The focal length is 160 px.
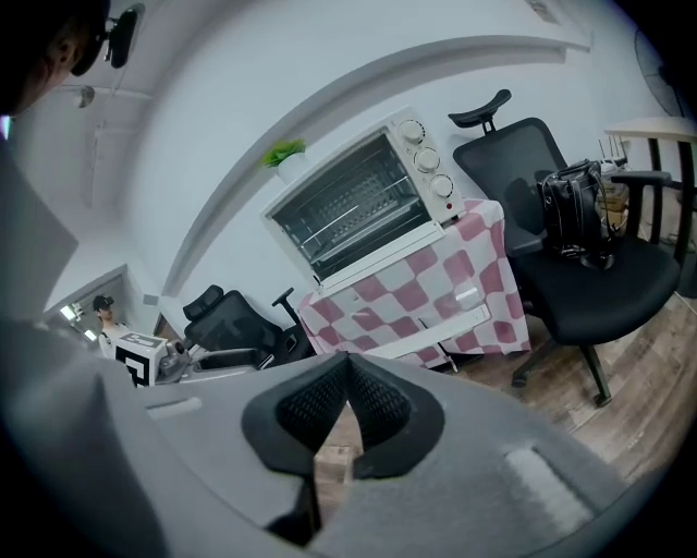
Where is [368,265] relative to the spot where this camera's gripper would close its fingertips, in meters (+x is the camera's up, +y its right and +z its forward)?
(0.077, 0.056, 0.276)

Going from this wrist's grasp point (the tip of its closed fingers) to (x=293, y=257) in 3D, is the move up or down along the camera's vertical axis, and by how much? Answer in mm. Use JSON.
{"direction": "up", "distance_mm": 99}

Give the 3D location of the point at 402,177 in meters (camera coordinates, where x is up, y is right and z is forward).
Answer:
(0.233, 0.129, 0.344)

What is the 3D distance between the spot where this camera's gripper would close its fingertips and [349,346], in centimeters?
43.3

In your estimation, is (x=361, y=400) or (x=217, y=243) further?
(x=217, y=243)

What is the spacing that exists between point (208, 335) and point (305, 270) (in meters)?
1.17

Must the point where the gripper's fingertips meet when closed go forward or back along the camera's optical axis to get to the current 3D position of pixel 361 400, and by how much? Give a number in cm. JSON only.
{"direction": "back", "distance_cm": 2.0}

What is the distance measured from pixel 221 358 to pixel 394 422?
0.859 ft

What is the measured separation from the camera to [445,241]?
1.066ft

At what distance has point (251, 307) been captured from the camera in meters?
1.22

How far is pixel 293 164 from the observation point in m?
0.40

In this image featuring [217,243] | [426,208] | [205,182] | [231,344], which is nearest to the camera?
[426,208]

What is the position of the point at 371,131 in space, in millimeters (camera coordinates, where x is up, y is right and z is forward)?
(280, 47, 257)

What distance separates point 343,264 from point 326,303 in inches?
4.60

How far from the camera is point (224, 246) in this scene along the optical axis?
1179mm

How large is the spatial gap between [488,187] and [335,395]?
2.834 feet

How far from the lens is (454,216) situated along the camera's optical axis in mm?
327

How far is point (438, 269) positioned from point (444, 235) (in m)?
0.08

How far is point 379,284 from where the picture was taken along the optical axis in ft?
1.29

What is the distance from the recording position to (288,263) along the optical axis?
3.707 feet

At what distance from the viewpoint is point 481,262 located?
330mm

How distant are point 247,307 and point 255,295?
135mm

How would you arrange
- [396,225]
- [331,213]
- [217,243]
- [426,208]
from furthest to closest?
[217,243], [331,213], [396,225], [426,208]

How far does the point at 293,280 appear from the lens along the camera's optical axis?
46.34 inches

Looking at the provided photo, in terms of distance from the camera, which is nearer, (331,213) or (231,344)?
(331,213)

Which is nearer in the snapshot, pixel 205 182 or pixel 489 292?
pixel 489 292

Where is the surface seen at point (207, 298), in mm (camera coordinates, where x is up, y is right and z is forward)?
(-186, -1170, 1122)
